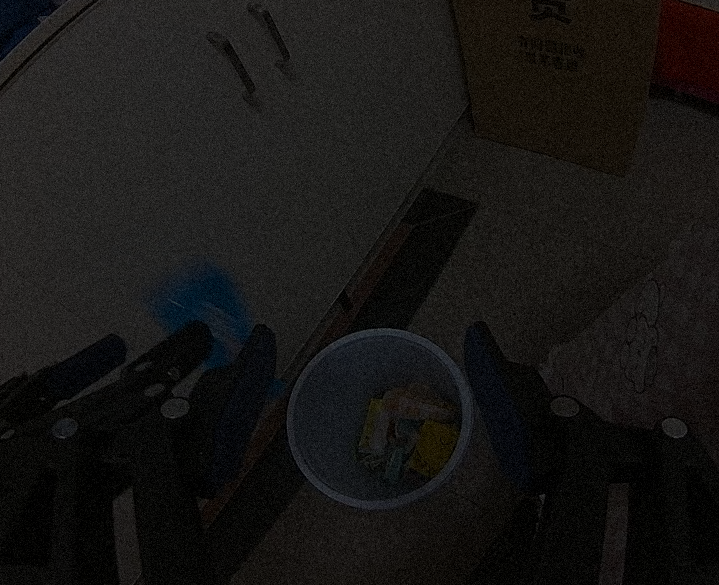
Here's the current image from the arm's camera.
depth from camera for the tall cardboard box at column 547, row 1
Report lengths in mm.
Roughly 533 millimetres.
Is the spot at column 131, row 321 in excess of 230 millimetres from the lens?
Yes.
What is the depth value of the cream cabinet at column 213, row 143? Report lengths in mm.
Roughly 440 millimetres.
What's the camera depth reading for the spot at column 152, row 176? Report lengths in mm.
Roughly 393 millimetres.
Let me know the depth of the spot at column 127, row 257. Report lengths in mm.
Roughly 409 millimetres.
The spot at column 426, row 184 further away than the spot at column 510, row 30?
Yes.
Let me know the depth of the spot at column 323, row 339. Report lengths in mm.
Roughly 834 millimetres.
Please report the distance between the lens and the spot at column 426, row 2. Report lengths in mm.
Roughly 626 millimetres.
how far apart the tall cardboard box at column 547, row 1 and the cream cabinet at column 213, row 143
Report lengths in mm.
Roughly 650 millimetres.
